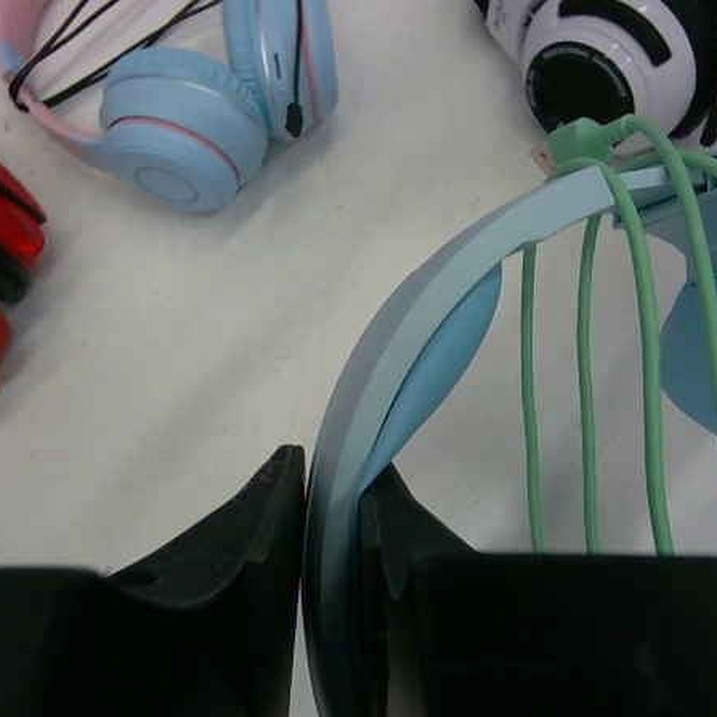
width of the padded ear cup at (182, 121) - 8 cm
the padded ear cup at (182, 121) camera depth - 29 cm
